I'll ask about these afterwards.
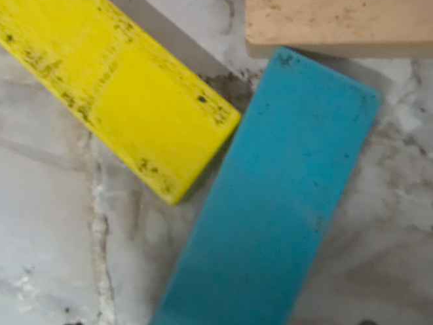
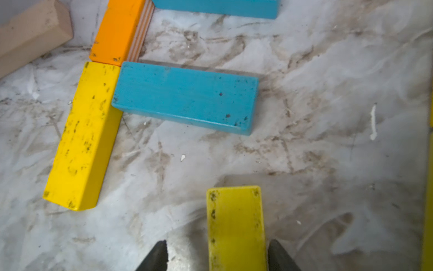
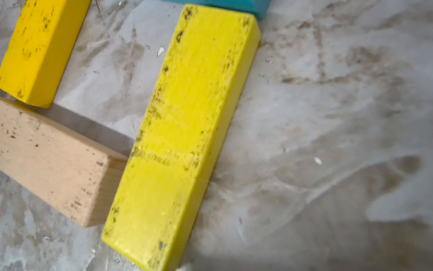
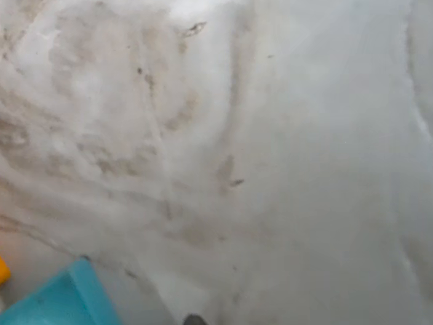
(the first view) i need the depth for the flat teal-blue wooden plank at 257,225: 11.2 cm
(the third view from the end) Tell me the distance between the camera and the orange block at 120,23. 13.3 cm
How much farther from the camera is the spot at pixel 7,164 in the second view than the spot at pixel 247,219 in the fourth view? 4.0 cm
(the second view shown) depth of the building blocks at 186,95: 11.1 cm
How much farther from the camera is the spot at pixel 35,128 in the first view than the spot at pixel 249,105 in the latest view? 2.6 cm
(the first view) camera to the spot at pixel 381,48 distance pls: 11.4 cm
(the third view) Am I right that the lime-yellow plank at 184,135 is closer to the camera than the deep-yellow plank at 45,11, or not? Yes
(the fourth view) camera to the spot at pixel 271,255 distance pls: 10.9 cm
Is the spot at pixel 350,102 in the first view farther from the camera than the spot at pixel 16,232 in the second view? No
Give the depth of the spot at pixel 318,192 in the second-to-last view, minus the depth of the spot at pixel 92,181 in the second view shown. -2.6 cm
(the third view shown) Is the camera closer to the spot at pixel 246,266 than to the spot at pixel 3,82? Yes
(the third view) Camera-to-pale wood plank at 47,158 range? 11.5 cm
